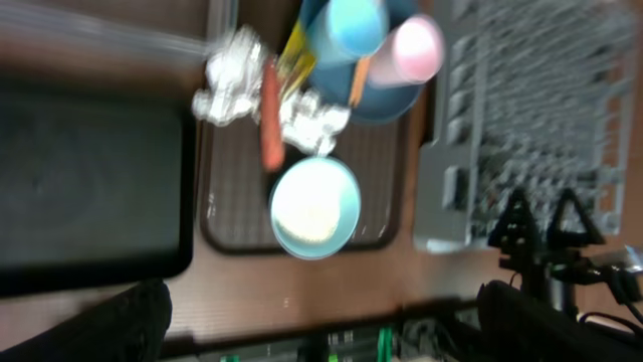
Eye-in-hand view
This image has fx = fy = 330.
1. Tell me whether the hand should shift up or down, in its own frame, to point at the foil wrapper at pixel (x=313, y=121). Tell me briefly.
You'd move down.
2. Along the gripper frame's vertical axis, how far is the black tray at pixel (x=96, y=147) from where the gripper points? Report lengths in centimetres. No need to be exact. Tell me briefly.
The gripper should go 4 centimeters down.
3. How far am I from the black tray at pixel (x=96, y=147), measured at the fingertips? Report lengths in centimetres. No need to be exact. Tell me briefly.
Estimated at 33 centimeters.
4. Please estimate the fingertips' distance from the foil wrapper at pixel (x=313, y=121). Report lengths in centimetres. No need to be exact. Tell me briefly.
Around 33 centimeters to the foil wrapper at pixel (x=313, y=121).
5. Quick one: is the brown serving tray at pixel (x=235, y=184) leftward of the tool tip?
yep
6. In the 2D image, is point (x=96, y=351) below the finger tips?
Yep.
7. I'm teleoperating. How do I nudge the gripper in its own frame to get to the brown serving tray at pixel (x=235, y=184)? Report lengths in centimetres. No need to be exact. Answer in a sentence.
The gripper should go 11 centimeters to the left, 10 centimeters down and 28 centimeters forward.
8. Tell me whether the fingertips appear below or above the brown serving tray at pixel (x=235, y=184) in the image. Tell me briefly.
In the image, the fingertips are below the brown serving tray at pixel (x=235, y=184).
